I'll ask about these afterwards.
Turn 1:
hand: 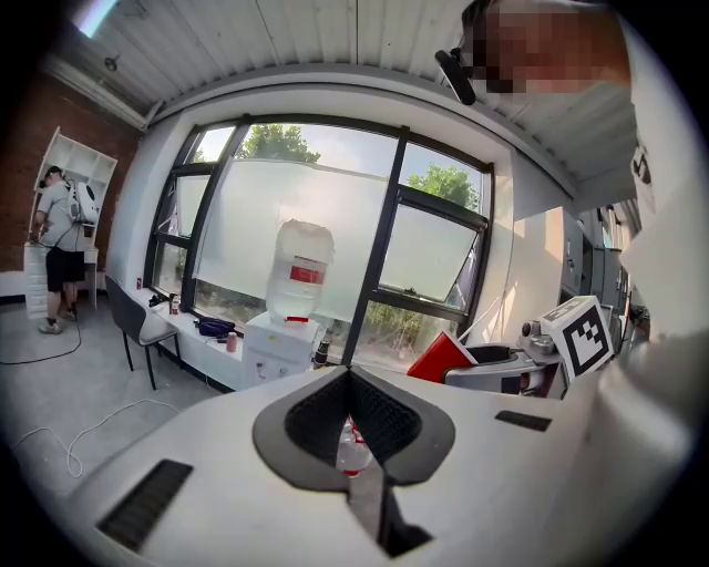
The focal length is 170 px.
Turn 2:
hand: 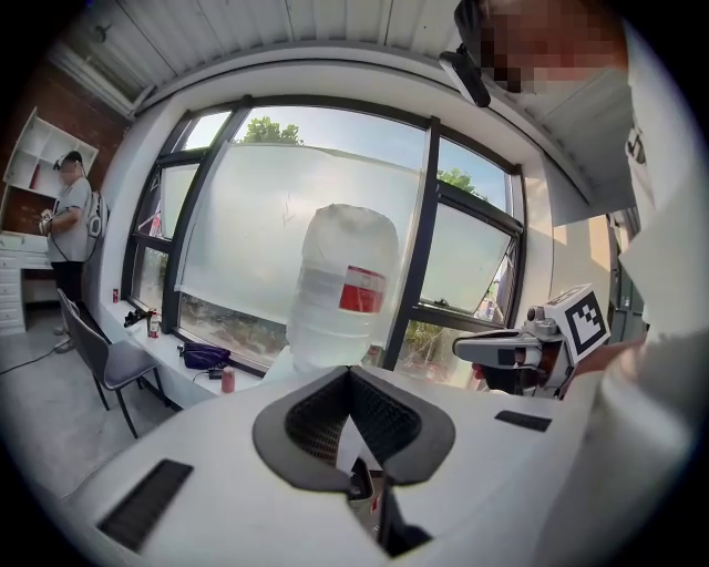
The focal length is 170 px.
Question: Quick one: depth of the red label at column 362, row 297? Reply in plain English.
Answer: The red label at column 362, row 297 lies at roughly 1.3 ft from the camera.

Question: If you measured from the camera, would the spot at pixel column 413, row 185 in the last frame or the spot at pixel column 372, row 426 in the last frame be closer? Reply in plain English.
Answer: In the comparison between the spot at pixel column 413, row 185 in the last frame and the spot at pixel column 372, row 426 in the last frame, the closer to the camera is the spot at pixel column 372, row 426 in the last frame.

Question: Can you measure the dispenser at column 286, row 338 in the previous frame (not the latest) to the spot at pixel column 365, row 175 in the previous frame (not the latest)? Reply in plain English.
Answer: The distance separating the dispenser at column 286, row 338 in the previous frame (not the latest) and the spot at pixel column 365, row 175 in the previous frame (not the latest) is roughly 4.5 ft.

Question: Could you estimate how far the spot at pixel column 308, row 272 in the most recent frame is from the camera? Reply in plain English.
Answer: From the lens, the spot at pixel column 308, row 272 in the most recent frame is about 1.3 ft away.

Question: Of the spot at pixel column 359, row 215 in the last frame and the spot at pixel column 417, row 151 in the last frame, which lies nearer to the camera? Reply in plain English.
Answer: Between the spot at pixel column 417, row 151 in the last frame and the spot at pixel column 359, row 215 in the last frame, the nearer to the camera turns out to be the spot at pixel column 359, row 215 in the last frame.

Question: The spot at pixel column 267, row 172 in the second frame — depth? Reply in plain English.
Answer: The camera sees the spot at pixel column 267, row 172 in the second frame at a depth of 3.3 ft.

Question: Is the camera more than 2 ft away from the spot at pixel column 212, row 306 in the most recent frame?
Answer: Yes.

